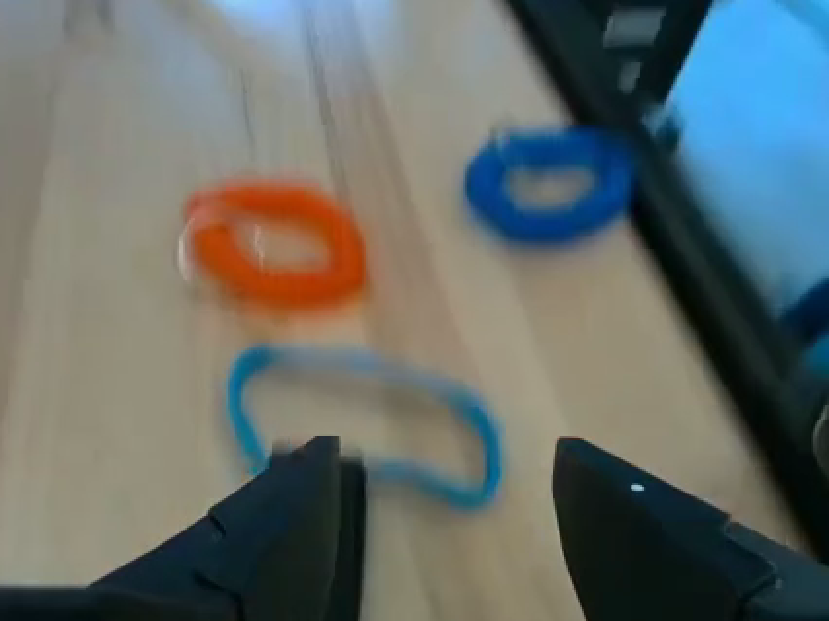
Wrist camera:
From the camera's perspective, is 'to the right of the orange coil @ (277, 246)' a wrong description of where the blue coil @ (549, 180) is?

No

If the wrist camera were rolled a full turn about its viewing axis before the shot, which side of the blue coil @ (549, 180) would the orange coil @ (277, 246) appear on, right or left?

Left

